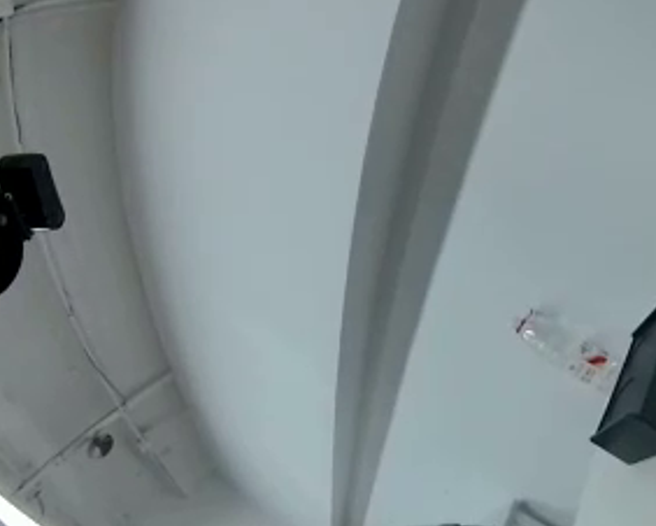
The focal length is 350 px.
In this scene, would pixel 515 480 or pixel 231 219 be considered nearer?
pixel 515 480

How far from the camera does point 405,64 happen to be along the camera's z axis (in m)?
0.689

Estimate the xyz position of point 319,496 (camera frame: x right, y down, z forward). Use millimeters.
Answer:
(-119, 1209, 1653)

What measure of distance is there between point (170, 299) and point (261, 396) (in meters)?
0.793

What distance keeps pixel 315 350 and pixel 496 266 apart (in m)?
0.630

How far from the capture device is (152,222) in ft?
6.033

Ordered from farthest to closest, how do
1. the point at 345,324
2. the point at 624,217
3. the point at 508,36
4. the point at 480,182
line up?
the point at 345,324, the point at 480,182, the point at 508,36, the point at 624,217

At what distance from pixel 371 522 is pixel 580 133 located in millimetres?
2125

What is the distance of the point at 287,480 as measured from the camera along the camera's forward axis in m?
1.901

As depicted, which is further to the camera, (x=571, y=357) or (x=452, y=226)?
(x=452, y=226)

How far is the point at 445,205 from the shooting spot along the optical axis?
2.627 feet

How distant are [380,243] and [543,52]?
56.2 cm

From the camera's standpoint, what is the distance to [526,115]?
0.611m

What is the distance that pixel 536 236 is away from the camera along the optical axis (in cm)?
65.7

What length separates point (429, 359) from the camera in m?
0.977

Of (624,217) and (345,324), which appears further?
(345,324)

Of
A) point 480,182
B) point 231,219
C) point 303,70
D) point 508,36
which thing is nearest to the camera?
point 508,36

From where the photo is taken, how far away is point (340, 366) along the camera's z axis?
106.9 cm

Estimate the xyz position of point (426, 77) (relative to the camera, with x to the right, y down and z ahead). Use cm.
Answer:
(18.6, -40.8, 74.1)

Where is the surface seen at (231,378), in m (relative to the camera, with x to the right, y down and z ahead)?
(-0.503, 0.549, 1.776)

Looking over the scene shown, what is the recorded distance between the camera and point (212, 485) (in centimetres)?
329.7

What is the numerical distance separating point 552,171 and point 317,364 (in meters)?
0.884

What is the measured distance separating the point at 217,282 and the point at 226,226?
290 millimetres
